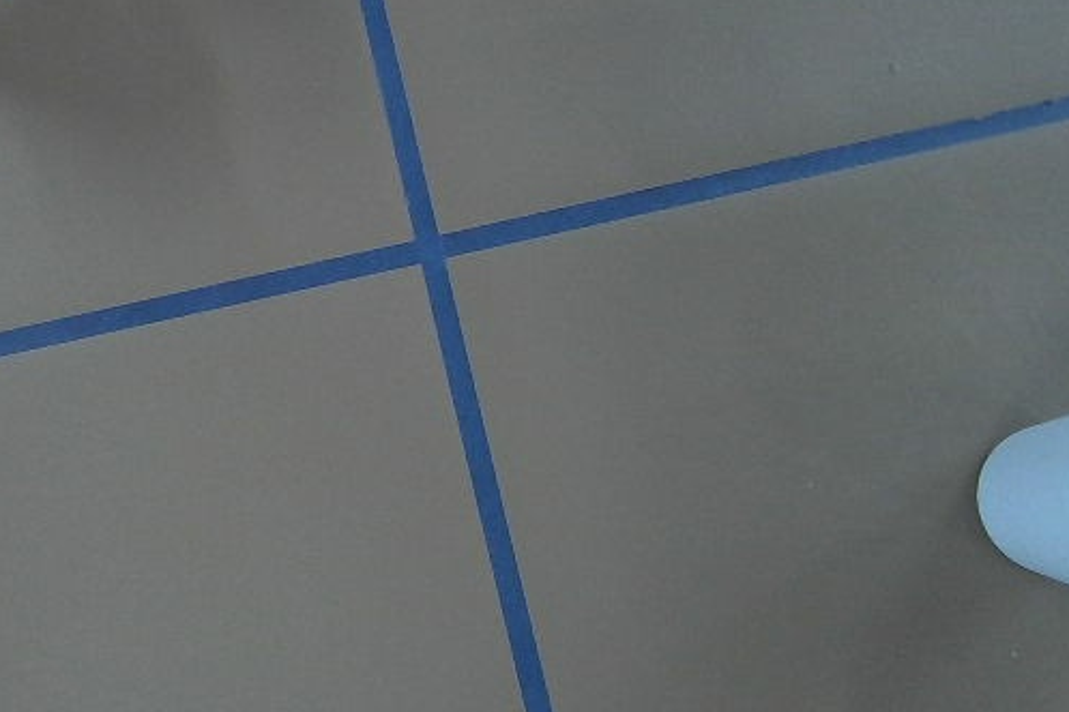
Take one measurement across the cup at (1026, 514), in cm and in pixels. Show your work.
Real span ≈ 5.5 cm
Opposite edges: (1026, 427), (1026, 569)
Apparent span = 569 − 427 = 142 px
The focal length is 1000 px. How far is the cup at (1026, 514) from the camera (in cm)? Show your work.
Distance from the camera = focal length × real span ÷ apparent span = 1000 × 5.5 ÷ 142 = 38.7 cm
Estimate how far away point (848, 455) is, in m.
0.40
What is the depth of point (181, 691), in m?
0.39
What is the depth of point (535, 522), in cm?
39.8
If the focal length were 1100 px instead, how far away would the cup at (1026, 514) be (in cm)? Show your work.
Distance from the camera = focal length × real span ÷ apparent span = 1100 × 5.5 ÷ 142 = 42.6 cm
